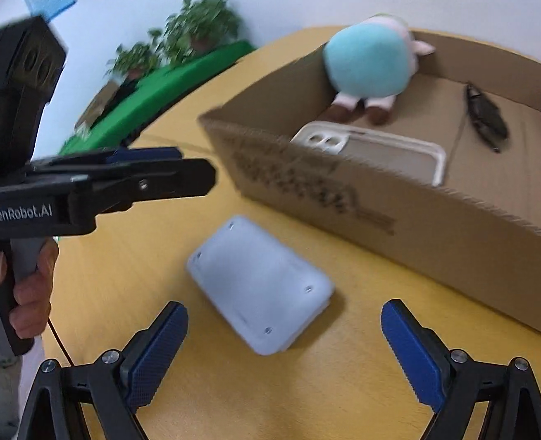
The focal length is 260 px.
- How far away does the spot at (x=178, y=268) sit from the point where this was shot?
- I'd estimate 22.9 centimeters.
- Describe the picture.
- A pale rectangular block lies on a yellowish tabletop between dark gripper fingers with blue pads, beside an open cardboard box holding a plush toy, a clear plastic container and a black object, while a hand holds another black device at the left.
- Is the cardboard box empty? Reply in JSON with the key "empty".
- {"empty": false}
